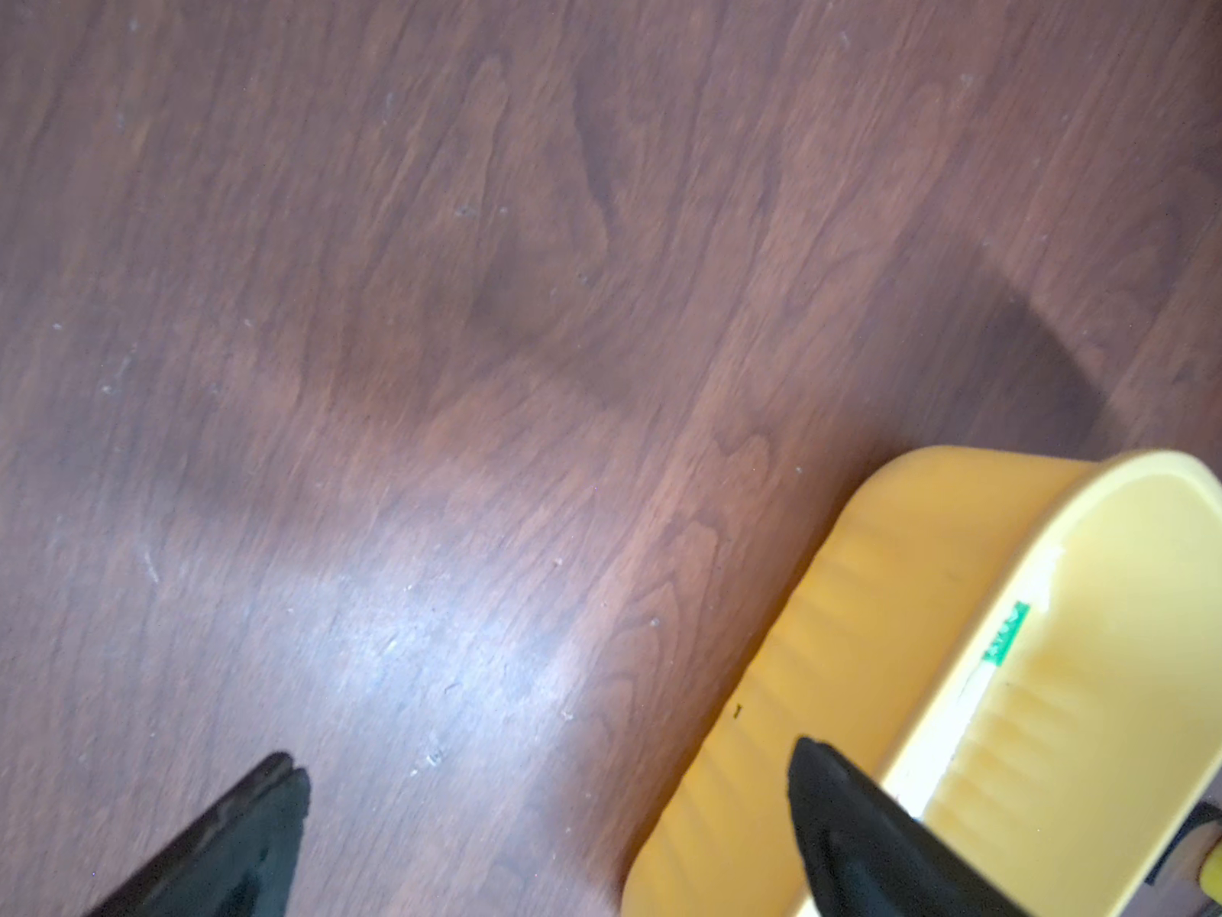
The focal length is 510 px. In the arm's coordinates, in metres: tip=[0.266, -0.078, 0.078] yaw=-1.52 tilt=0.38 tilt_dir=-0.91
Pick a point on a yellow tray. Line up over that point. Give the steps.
Yellow tray: at (1133, 558)
Where the gripper would land: (491, 591)
Offset right in the picture ≈ 0.234 m
Offset up in the picture ≈ -0.009 m (as if seen from straight overhead; perspective puts the point's pixel above the landing spot)
Picture right, in the arm's axes = (cos(yaw), sin(yaw)) = (cos(-1.52), sin(-1.52)) = (0.051, -0.999)
Picture up, in the arm's axes = (-sin(yaw), cos(yaw)) = (0.999, 0.051)
Move = offset right × picture right + offset up × picture up = 0.234 × (0.051, -0.999) + (-0.009) × (0.999, 0.051) = (0.003, -0.234) m
Target = tip + move = (0.266, -0.078) + (0.003, -0.234) = (0.269, -0.312) m
Distance to move = √(0.003² + (-0.234)²) = 0.234 m
Lined up before the move (within 0.02 m)? 0.234 ≥ 0.02, so no
